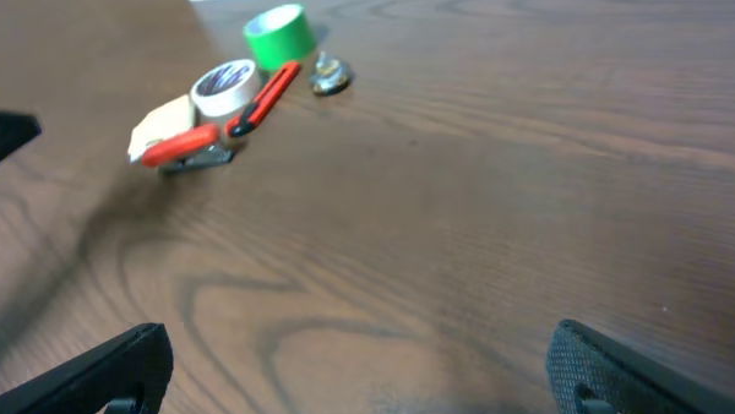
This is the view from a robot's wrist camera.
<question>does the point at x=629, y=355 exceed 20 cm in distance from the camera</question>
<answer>No.</answer>
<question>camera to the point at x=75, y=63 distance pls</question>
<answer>88.8 cm.</answer>
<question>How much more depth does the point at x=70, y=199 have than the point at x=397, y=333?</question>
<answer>23.1 cm.</answer>
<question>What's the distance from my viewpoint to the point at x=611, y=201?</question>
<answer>25.7 cm.</answer>
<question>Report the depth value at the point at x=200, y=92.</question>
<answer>51.1 cm.</answer>
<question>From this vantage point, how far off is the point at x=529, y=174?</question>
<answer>29.2 cm.</answer>
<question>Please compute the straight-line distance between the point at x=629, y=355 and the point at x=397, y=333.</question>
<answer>17.5 cm.</answer>
